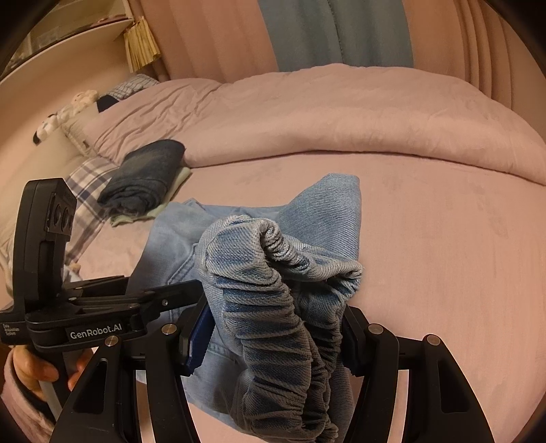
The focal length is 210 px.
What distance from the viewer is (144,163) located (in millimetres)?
400

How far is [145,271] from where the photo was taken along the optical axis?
168mm

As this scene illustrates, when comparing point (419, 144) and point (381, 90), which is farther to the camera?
point (381, 90)

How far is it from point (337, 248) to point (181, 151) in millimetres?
490

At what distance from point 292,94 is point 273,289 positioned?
0.652 meters

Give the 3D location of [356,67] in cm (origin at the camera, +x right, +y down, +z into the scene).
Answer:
(35.1, -65.4, 61.6)

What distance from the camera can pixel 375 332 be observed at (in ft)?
0.232

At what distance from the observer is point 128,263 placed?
0.328 metres

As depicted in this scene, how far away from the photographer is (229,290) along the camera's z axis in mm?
73

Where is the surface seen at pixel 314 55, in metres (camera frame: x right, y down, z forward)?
(0.196, -0.769, 0.682)

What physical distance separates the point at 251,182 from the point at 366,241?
22.8 cm

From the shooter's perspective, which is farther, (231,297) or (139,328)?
(139,328)

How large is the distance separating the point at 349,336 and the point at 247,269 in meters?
0.054

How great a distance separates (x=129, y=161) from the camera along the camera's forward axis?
0.417 meters

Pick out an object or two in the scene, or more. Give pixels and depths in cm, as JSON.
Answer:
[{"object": "gathered elastic waistband", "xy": [283, 307], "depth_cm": 7.3}, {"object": "duvet", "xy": [324, 112], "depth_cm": 34.8}, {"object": "dark folded garment", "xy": [147, 181], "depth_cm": 38.1}]

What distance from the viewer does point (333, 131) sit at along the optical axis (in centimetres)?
33.8

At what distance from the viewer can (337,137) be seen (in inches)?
13.36

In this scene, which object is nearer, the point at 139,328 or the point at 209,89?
the point at 139,328
